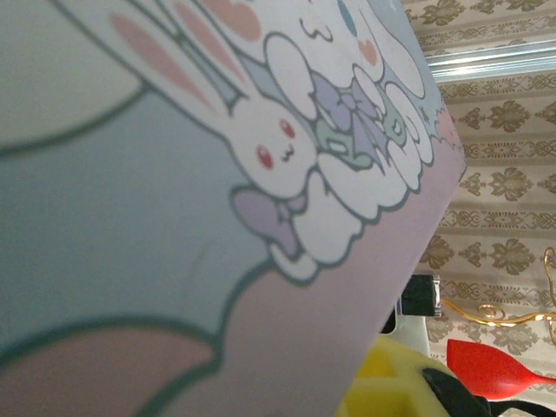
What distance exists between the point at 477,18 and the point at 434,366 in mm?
743

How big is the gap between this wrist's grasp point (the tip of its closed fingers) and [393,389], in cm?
4.0

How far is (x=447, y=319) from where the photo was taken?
641 millimetres

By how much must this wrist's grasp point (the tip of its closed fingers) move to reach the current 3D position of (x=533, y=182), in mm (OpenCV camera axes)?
(482, -84, 546)

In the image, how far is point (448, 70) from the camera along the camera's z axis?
2.376 feet

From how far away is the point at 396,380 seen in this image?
2.35 inches

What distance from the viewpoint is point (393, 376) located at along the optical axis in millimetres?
61

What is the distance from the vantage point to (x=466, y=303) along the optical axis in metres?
0.641

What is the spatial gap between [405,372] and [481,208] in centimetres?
71.0

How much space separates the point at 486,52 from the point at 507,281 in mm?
461

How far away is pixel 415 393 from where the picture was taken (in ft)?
0.183

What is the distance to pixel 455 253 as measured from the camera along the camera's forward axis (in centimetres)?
66.5

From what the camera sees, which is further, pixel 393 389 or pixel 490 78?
pixel 490 78

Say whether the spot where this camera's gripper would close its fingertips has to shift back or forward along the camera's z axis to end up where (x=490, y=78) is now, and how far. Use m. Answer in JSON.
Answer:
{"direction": "forward", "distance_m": 0.613}

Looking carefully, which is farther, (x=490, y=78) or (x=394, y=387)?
(x=490, y=78)

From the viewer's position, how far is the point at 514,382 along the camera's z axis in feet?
1.582

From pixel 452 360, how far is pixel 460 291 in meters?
0.170

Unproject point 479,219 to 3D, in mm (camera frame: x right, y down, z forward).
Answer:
(392, 20, 662)

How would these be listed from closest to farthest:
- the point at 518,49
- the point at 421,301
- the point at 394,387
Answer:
the point at 394,387
the point at 421,301
the point at 518,49

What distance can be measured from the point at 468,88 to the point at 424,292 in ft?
2.280

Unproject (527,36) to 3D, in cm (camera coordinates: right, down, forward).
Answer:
(47.4, -33.1, 64.4)

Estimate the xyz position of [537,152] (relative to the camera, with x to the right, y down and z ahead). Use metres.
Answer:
(0.496, -0.110, 0.648)

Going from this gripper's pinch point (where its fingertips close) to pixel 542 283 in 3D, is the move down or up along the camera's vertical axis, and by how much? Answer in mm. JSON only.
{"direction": "down", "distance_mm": 100}

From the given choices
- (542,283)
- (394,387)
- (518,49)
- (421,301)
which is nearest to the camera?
(394,387)

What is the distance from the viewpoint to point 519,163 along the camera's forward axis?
65.6 centimetres

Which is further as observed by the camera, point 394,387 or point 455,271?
point 455,271

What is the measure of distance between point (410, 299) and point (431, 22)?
637mm
